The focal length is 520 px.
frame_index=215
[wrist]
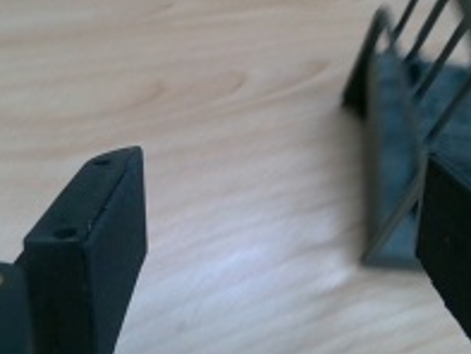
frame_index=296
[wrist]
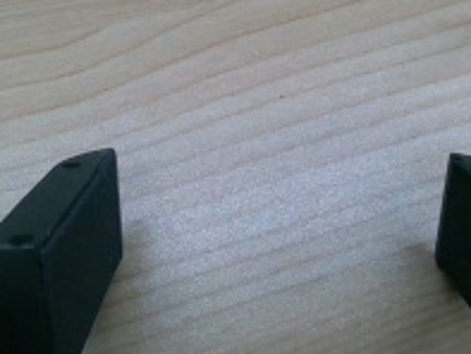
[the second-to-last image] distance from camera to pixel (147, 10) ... 280 millimeters
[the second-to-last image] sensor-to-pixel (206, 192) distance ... 219 millimeters
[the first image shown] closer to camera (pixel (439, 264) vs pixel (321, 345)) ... pixel (439, 264)
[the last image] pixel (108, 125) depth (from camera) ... 125 millimeters
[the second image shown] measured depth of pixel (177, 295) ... 108 millimeters
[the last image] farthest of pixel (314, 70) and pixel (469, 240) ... pixel (314, 70)
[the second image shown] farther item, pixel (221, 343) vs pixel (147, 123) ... pixel (147, 123)
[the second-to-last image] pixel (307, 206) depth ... 226 millimeters
